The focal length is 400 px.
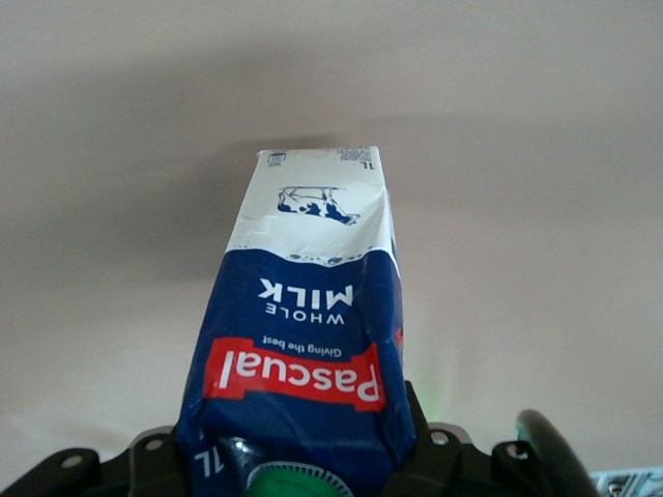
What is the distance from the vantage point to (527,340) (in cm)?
47.5

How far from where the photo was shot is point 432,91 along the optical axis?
0.313 meters

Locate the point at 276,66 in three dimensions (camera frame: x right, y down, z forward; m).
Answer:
(-0.044, -0.138, 0.301)

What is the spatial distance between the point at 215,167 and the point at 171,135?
4.3 cm

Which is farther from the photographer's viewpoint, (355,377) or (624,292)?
(624,292)

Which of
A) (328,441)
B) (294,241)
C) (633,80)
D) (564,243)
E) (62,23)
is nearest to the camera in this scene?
(328,441)

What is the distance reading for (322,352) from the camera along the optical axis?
12.5 cm

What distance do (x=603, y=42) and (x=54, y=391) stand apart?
68.8cm

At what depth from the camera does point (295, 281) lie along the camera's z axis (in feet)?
0.499

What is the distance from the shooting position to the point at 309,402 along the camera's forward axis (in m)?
0.111

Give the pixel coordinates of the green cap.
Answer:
(288, 486)

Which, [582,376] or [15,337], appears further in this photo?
[582,376]

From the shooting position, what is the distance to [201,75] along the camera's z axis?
11.93 inches

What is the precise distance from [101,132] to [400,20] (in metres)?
0.251

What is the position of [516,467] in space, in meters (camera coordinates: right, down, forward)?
(0.045, 0.053, 0.097)

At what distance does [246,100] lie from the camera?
0.314m

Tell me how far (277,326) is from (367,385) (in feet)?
0.119

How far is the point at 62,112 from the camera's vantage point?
31.6cm
